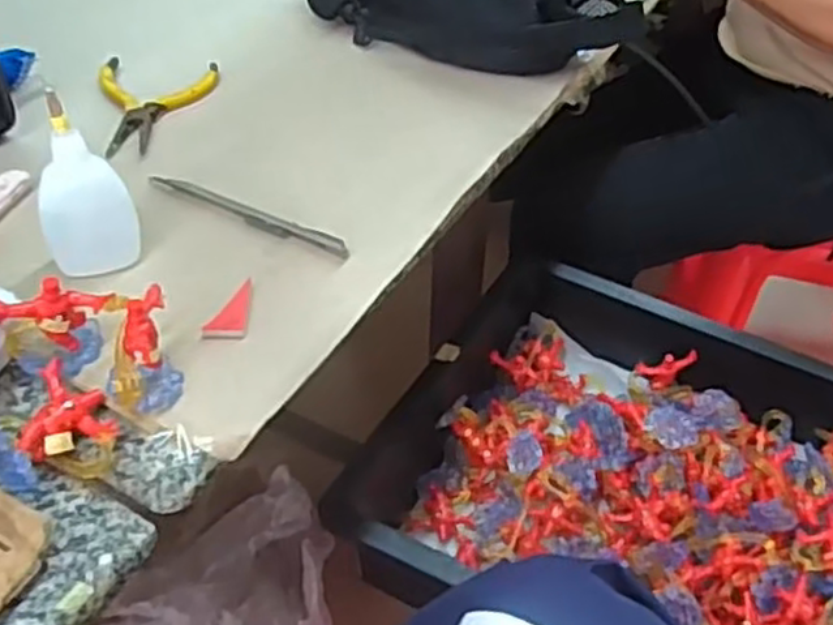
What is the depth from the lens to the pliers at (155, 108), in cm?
60.4
